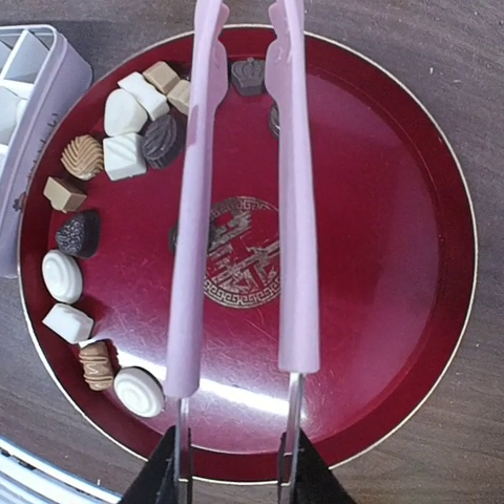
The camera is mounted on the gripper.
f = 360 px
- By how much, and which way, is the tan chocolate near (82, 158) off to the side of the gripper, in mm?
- Left: 99 mm.
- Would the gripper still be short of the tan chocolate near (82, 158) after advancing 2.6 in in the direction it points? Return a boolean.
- True
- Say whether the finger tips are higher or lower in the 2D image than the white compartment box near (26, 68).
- Lower.
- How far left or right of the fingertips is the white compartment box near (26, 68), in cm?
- Left: 15.3 cm.
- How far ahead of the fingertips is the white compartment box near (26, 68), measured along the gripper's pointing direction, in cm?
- About 18.6 cm.
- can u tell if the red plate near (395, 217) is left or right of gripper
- Right.
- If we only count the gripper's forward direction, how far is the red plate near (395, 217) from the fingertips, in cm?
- About 14.5 cm.
